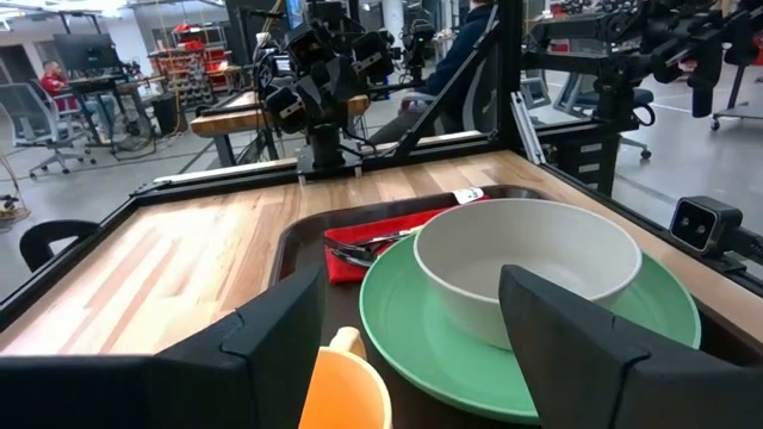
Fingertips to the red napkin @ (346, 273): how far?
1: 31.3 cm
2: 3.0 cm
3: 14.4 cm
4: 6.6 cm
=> 1: 31.3 cm
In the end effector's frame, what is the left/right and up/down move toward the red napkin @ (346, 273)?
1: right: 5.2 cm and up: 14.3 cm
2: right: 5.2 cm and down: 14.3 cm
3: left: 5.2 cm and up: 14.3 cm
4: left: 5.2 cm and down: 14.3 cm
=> 4: left: 5.2 cm and down: 14.3 cm
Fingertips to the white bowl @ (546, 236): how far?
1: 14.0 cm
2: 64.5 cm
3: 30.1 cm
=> 3: 30.1 cm
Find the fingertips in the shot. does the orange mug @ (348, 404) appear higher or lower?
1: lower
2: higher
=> 1: lower
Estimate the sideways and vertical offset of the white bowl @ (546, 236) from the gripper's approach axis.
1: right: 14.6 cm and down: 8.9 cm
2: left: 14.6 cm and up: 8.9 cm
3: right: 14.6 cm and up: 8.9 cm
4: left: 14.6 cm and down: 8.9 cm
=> 1: right: 14.6 cm and down: 8.9 cm
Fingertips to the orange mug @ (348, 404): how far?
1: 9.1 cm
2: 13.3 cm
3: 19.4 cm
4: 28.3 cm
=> 2: 13.3 cm
